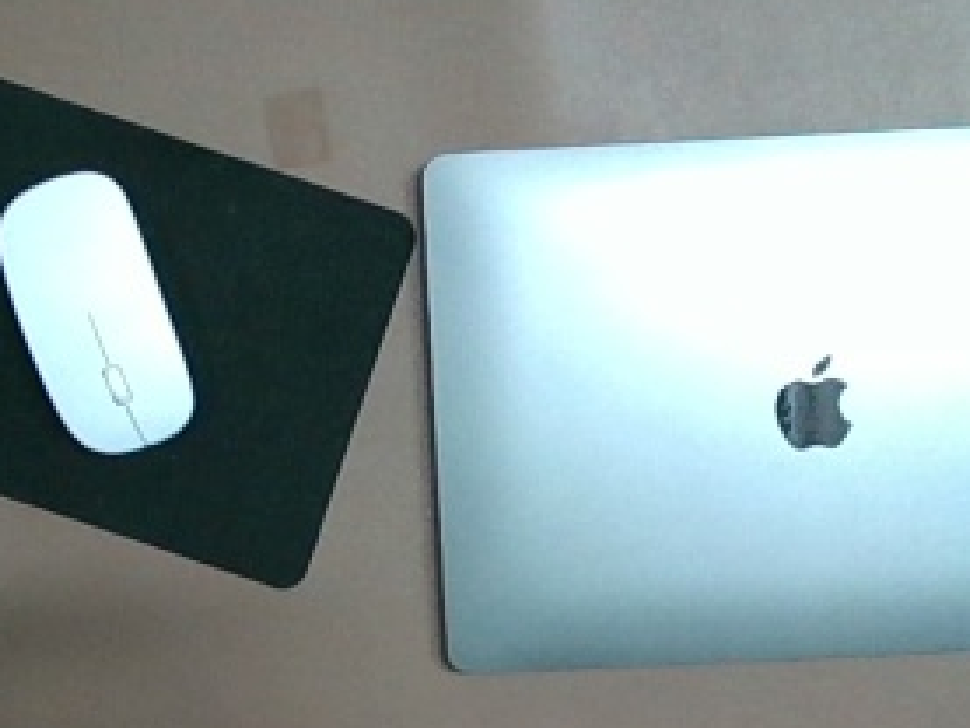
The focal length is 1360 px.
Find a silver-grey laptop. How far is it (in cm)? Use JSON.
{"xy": [793, 397], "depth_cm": 54.8}
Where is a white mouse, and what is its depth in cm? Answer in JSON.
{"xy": [75, 260], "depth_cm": 53.2}
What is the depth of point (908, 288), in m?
0.542
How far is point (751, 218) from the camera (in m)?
0.539
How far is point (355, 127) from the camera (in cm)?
54.3
